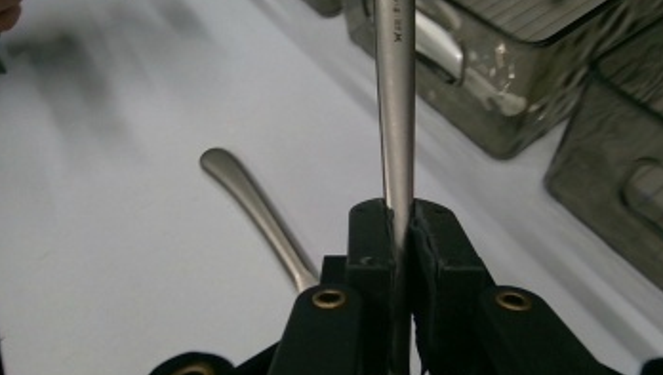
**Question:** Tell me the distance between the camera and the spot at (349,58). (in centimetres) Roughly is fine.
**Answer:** approx. 28 cm

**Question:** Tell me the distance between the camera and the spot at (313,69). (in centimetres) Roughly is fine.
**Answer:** approx. 28 cm

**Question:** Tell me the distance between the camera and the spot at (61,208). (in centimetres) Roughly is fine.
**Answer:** approx. 26 cm

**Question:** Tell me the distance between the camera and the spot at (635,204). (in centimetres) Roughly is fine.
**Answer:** approx. 16 cm

